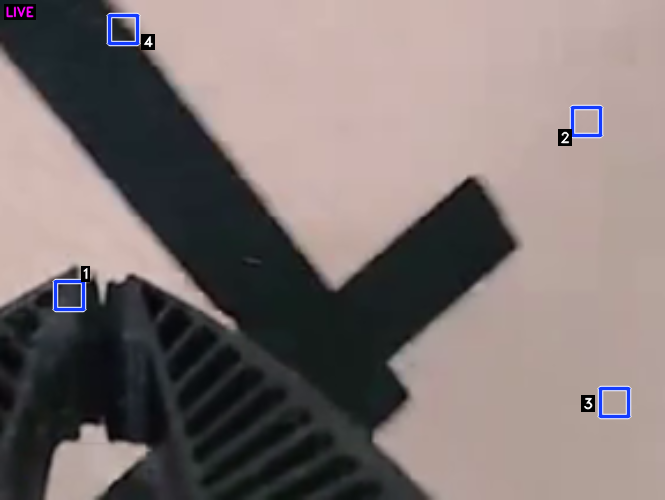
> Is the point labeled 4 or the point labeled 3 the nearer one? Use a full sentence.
Between the point labeled 4 and the point labeled 3, the one closer to the camera is the point labeled 4.
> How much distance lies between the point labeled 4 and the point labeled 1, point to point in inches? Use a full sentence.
The point labeled 4 and the point labeled 1 sit about 2.3 in from each other.
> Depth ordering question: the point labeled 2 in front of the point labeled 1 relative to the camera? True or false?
False
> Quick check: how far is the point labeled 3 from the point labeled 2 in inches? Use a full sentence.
The 3D distance between the point labeled 3 and the point labeled 2 comes to 2.3 in.
